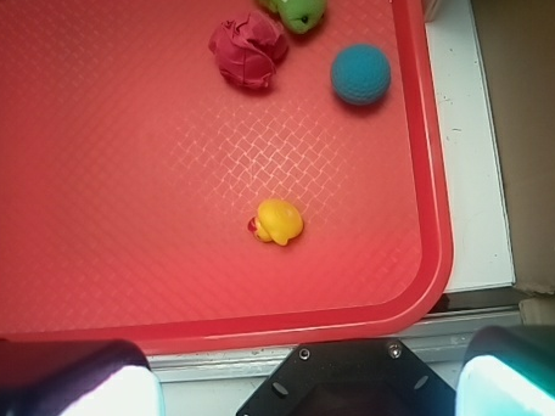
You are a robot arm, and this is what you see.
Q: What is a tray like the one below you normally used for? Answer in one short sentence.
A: It is normally used for carrying or holding items such as food and dishes.
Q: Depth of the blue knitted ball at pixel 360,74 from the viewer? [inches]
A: 10.5 in or so.
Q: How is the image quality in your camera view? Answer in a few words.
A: Slightly soft, with glare near the bottom corners.
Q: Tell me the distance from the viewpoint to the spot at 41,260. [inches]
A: It's about 12.1 in away.
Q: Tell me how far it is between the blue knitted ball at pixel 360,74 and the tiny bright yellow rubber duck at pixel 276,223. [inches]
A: My estimate is 4.5 in.
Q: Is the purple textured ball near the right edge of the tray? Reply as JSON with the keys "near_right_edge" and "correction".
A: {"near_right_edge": true, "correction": "The textured ball near the right edge is blue, not purple."}
